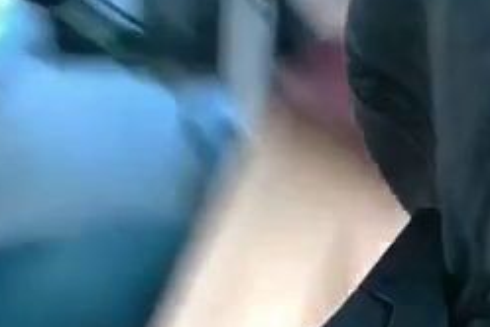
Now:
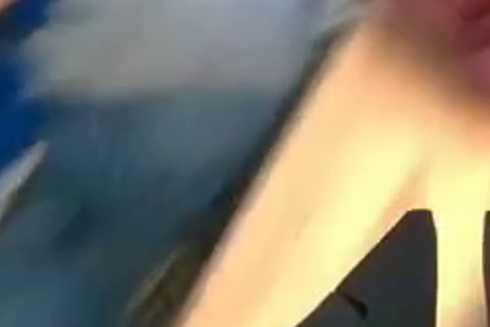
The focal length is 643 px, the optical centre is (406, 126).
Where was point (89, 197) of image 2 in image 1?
out of view
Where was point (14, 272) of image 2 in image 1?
out of view
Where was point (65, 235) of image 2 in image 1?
out of view
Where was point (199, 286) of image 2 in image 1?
out of view
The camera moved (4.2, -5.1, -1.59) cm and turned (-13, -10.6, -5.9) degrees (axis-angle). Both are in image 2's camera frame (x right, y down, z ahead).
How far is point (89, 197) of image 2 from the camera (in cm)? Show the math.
Match in image 1: out of view, so can't triangulate
Estimated depth ~ 61.7 cm
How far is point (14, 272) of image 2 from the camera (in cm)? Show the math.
Match in image 1: out of view, so can't triangulate
Estimated depth ~ 57.0 cm
